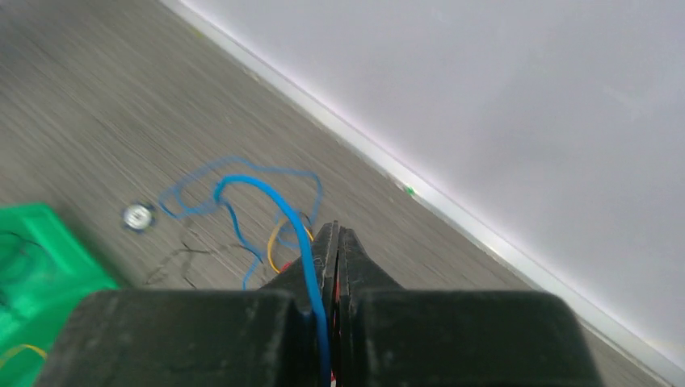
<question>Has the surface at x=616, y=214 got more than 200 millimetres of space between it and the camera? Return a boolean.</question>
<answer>true</answer>
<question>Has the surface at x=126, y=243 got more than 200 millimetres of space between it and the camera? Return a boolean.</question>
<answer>true</answer>
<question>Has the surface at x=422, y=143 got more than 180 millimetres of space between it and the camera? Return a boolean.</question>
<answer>true</answer>
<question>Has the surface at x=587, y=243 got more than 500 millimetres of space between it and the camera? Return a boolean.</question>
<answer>false</answer>
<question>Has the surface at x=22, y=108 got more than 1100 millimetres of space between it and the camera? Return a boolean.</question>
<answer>false</answer>
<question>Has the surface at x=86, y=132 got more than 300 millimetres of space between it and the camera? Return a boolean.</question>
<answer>true</answer>
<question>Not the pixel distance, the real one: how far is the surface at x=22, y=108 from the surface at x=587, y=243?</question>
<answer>713 millimetres</answer>
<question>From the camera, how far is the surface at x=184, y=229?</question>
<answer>420 millimetres</answer>
